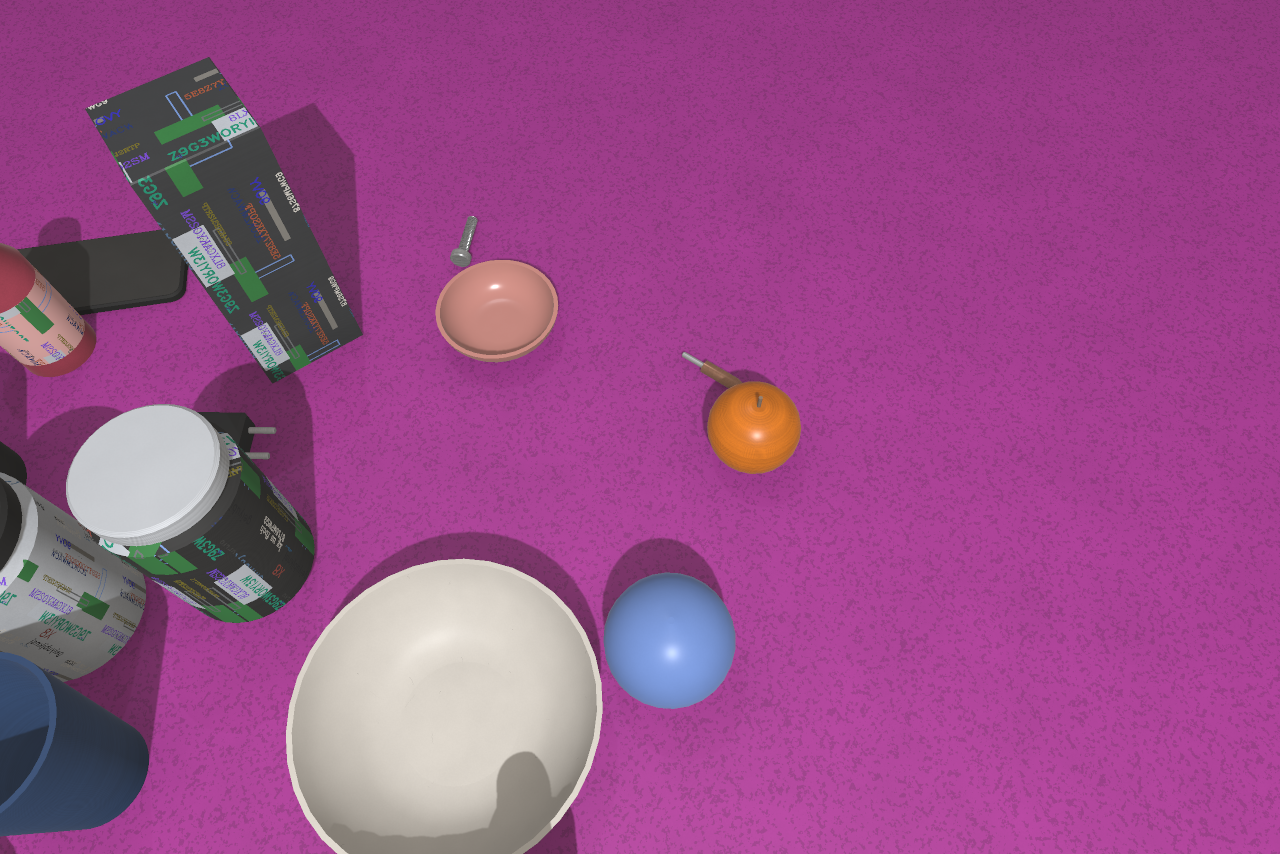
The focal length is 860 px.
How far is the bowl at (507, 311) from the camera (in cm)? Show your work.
True size ~ 8.6 cm
Opposite edges: (436, 311), (557, 311)
Size in the image = 557 - 436 = 121 px
Distance from the camera = focal length * true size / size in the image = 860 * 8.6 / 121 = 61.1 cm
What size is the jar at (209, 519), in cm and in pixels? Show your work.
True size ~ 14.6 cm
Opposite edges: (88, 438), (304, 582)
Size in the image = sqrt((304 - 88)**2 + (582 - 438)**2) = 260 px
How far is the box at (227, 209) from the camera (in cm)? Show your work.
True size ~ 20.0 cm
Opposite edges: (150, 81), (316, 359)
Size in the image = sqrt((316 - 150)**2 + (359 - 81)**2) = 324 px
Distance from the camera = focal length * true size / size in the image = 860 * 20.0 / 324 = 53.1 cm
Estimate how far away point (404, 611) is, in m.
0.501
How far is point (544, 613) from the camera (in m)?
0.494
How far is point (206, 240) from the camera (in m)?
0.487
